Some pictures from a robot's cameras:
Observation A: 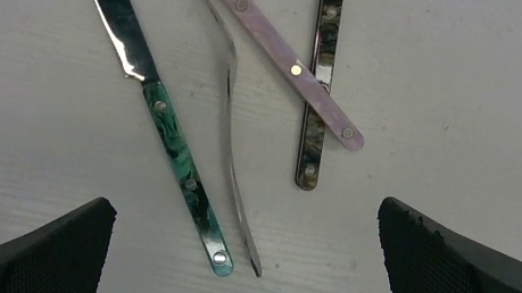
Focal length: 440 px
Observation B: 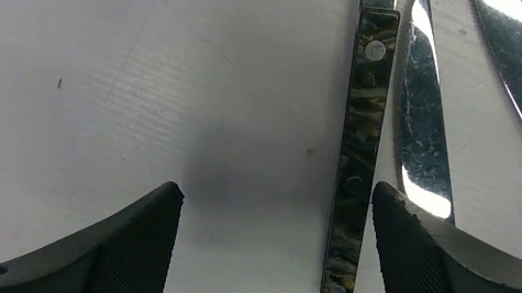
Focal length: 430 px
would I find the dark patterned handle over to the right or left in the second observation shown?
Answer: Right.
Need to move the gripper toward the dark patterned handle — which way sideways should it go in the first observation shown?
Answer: Left.
